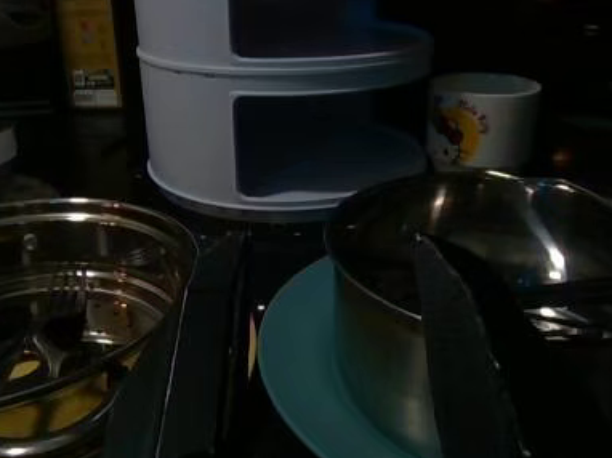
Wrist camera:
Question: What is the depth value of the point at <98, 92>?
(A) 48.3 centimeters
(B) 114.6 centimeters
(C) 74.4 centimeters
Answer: C

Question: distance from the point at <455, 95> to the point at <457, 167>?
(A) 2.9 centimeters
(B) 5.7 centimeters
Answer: B

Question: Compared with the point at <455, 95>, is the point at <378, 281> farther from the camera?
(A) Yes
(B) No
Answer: B

